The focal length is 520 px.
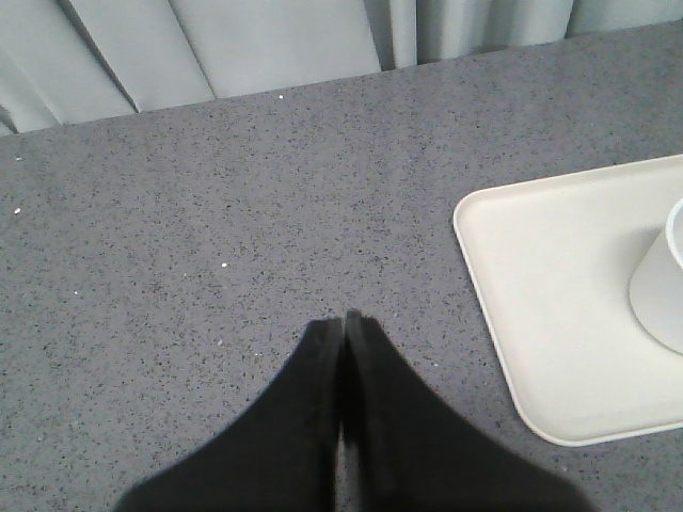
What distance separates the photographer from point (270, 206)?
1.644ft

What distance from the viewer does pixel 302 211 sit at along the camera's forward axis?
19.41 inches

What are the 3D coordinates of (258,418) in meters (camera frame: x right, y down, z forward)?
(-0.012, 0.027, 0.076)

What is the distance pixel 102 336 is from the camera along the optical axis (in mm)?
438

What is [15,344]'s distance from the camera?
0.44 meters

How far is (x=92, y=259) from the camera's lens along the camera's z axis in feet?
1.59

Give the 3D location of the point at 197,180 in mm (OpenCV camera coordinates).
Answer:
(-146, -52, 529)

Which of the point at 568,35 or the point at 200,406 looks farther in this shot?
the point at 568,35

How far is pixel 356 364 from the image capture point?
96mm

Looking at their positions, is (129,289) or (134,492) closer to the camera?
(134,492)

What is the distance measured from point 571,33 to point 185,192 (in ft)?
1.60

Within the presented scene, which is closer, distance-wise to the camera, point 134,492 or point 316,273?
point 134,492

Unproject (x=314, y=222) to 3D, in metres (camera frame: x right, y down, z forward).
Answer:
(-0.026, -0.009, 0.485)

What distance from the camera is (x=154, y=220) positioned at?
0.51 metres

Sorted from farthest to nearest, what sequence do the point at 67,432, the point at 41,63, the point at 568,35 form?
the point at 568,35 → the point at 41,63 → the point at 67,432

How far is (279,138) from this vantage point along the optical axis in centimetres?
55.2

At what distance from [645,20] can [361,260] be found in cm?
44.7

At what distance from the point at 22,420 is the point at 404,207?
35.5cm

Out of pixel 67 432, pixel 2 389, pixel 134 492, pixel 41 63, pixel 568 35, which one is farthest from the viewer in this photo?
pixel 568 35

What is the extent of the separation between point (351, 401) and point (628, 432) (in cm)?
32.2

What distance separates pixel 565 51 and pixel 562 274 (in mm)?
291

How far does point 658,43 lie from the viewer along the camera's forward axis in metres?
0.58

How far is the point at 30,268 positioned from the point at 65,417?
0.16 metres
